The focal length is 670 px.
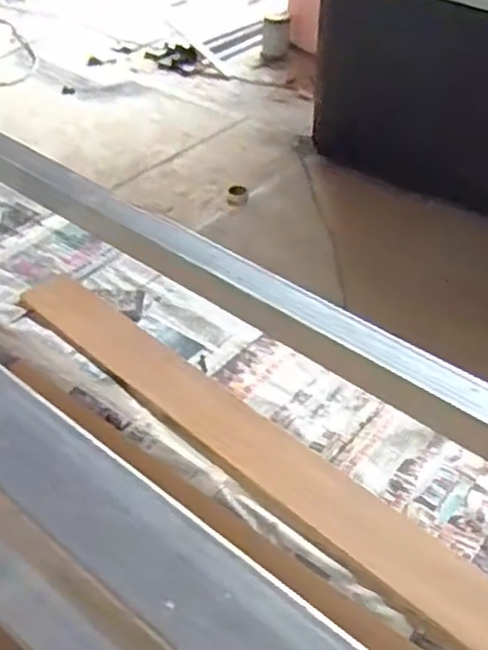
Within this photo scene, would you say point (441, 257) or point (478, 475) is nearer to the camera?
point (478, 475)

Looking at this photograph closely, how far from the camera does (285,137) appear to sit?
280.9cm

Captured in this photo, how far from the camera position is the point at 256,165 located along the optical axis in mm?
2664

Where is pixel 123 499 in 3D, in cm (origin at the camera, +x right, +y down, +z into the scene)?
(-5.3, 7.8, 29.3)

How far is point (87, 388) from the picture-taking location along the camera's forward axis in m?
0.863

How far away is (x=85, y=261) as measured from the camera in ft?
3.451

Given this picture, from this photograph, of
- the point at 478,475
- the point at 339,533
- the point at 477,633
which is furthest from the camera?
the point at 478,475

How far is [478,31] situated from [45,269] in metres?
1.595

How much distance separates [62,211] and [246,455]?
0.462 metres

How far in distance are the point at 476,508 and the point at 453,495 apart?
0.029m

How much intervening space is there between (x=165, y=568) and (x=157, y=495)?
0.035 meters

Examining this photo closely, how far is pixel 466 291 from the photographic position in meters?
2.194

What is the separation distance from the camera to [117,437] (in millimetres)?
792

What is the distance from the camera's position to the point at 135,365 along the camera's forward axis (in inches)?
34.72

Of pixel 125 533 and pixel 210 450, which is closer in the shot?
pixel 125 533

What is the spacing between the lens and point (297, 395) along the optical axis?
859 mm

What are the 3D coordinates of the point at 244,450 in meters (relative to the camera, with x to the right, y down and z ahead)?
(0.000, 0.148, 0.778)

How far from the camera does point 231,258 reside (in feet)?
2.717

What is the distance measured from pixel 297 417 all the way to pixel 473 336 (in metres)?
1.507

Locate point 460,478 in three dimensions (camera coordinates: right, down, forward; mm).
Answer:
(251, 179, 758)

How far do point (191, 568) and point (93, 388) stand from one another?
62.3cm

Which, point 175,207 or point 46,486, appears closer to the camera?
point 46,486

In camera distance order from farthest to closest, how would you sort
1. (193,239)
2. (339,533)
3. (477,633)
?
(193,239) → (339,533) → (477,633)
